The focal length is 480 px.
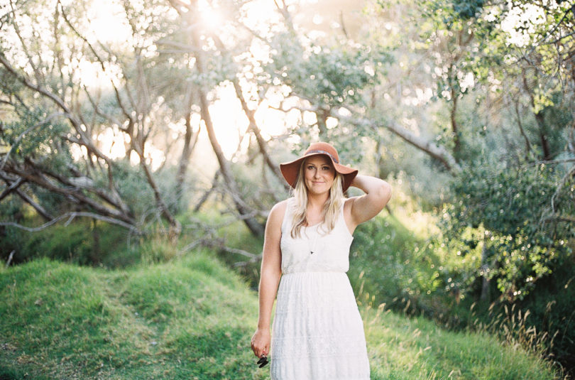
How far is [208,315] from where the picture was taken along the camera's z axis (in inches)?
251

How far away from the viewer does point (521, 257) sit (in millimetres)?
6016

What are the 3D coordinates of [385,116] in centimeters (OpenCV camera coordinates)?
(180, -135, 887)

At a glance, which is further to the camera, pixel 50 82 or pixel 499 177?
pixel 50 82

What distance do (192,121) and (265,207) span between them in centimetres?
535

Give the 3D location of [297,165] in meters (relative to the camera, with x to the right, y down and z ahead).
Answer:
(0.07, -0.16, 3.21)

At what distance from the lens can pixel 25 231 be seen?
36.7 feet

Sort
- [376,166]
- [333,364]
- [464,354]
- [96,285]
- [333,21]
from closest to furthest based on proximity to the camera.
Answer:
[333,364], [464,354], [96,285], [376,166], [333,21]

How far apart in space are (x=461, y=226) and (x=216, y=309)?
364cm

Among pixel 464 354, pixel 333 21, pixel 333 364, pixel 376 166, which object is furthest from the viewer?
pixel 333 21

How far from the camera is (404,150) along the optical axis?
46.6 feet

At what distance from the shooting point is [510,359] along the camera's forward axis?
5.63 m

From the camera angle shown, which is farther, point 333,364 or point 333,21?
point 333,21

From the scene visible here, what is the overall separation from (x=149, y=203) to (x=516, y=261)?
7416 millimetres

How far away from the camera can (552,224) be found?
5.78m

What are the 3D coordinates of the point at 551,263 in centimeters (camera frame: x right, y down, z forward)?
(352, 98, 639)

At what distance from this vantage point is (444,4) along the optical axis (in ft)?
17.6

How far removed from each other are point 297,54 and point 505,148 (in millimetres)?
5288

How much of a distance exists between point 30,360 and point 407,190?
441 inches

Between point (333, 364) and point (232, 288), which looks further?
point (232, 288)

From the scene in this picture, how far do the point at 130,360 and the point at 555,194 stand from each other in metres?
5.02

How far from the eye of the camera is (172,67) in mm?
8914

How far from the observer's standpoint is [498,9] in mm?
5270
